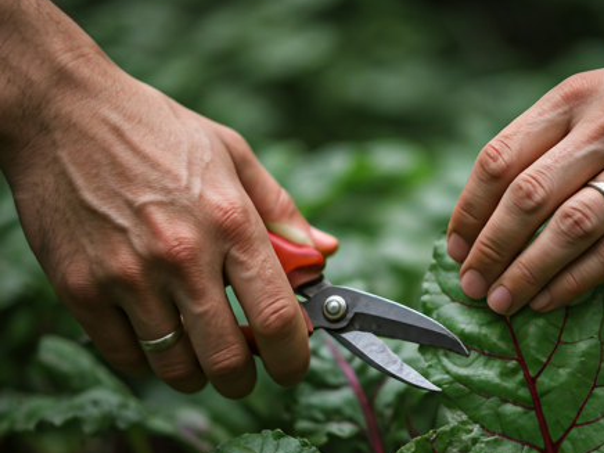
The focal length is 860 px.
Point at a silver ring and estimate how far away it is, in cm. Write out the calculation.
Pixel: (162, 341)
Endpoints: (143, 348), (183, 333)
Size in the image = sqrt((183 - 143)^2 + (348 - 333)^2) = 43 px
True size ≈ 2.0 cm
Depth = focal length * true size / size in the image = 860 * 2.0 / 43 = 40.0 cm
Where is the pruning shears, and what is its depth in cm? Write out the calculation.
Pixel: (358, 315)
Endpoints: (269, 237), (466, 353)
Size in the image = sqrt((466 - 269)^2 + (353 - 237)^2) = 229 px
True size ≈ 10.4 cm
Depth = focal length * true size / size in the image = 860 * 10.4 / 229 = 39.1 cm
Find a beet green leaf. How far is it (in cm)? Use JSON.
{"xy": [542, 380], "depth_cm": 36.8}
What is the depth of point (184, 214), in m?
0.371
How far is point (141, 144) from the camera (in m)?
0.379
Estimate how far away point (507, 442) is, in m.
0.368
